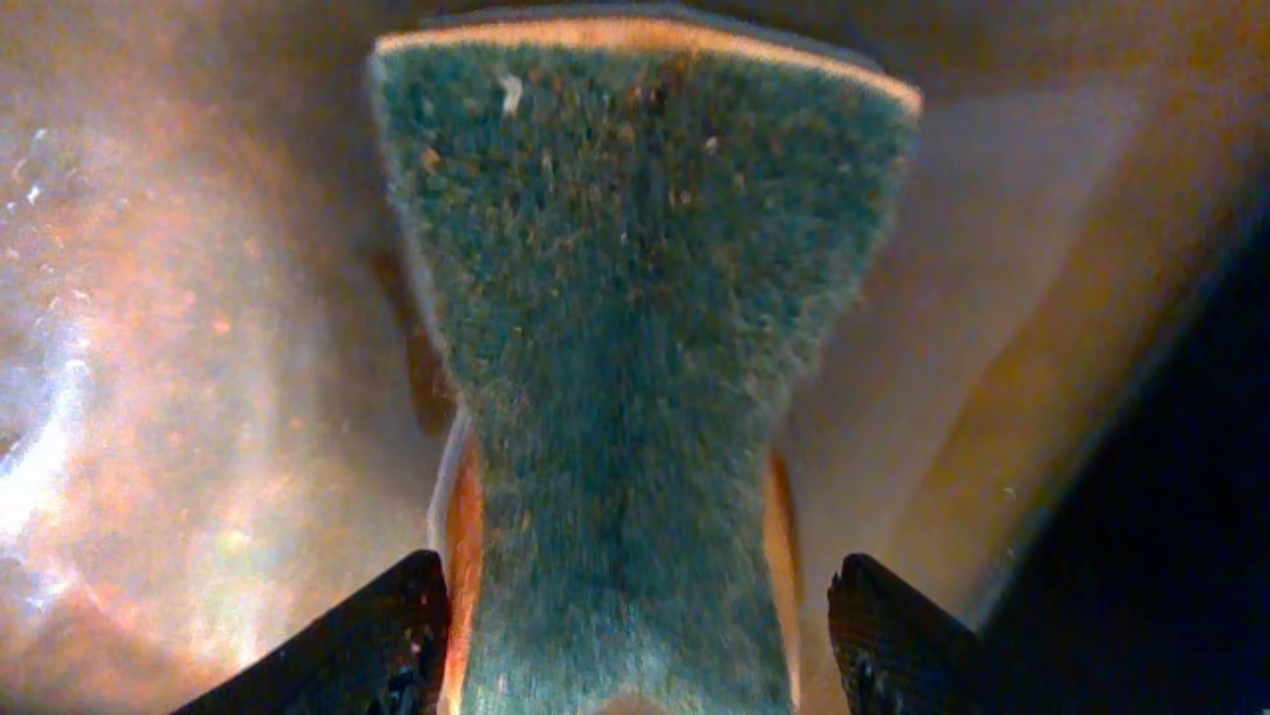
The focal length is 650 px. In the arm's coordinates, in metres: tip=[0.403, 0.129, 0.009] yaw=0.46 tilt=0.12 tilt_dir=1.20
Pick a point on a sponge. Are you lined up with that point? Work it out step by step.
Sponge: at (548, 167)
Where the gripper would land: (632, 586)
Gap right in the picture ≈ -0.010 m
Gap up in the picture ≈ 0.059 m
Picture right, in the arm's axes = (cos(yaw), sin(yaw)) = (cos(0.46), sin(0.46)) = (0.896, 0.444)
Picture up, in the arm's axes = (-sin(yaw), cos(yaw)) = (-0.444, 0.896)
Move = gap right × picture right + gap up × picture up = -0.010 × (0.896, 0.444) + 0.059 × (-0.444, 0.896) = (-0.035, 0.048) m
Target = tip + move = (0.403, 0.129) + (-0.035, 0.048) = (0.368, 0.177) m
Length of the move = √((-0.035)² + 0.048²) = 0.059 m
Lined up (within 0.02 m)? 0.059 ≥ 0.02, so no
